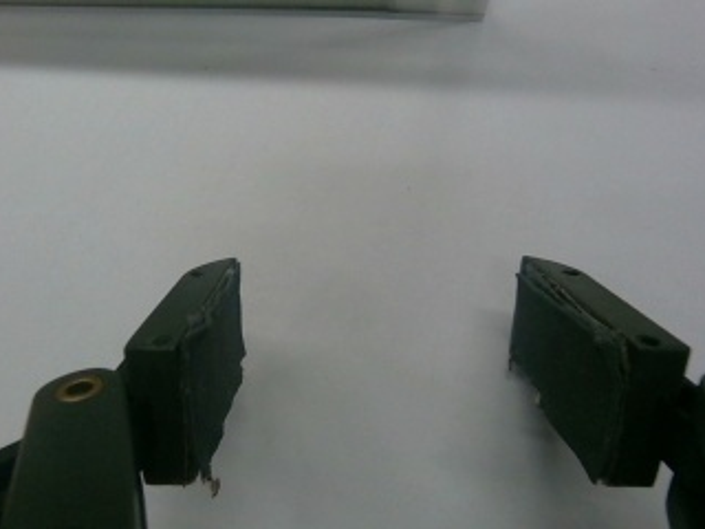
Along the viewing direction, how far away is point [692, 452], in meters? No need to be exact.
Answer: 0.07
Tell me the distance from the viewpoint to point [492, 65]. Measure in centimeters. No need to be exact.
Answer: 16
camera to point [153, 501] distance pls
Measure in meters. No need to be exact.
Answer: 0.09
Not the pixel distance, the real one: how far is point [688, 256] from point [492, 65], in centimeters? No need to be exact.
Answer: 9
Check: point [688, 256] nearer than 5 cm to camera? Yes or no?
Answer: No.
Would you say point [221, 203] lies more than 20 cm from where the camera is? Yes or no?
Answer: No.
